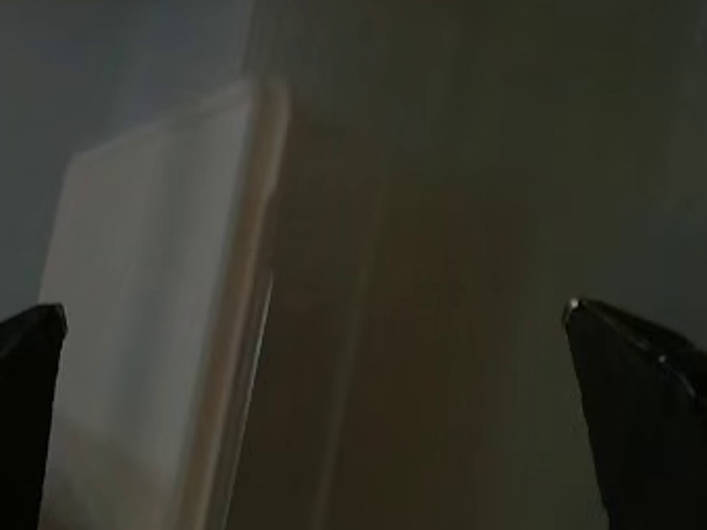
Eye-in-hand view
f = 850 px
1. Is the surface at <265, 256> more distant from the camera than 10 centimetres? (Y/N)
Y.
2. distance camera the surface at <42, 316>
0.09 metres.
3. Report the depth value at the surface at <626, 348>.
0.09 metres.
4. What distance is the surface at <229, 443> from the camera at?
0.25 metres.
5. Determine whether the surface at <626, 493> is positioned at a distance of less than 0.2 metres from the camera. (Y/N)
Y.
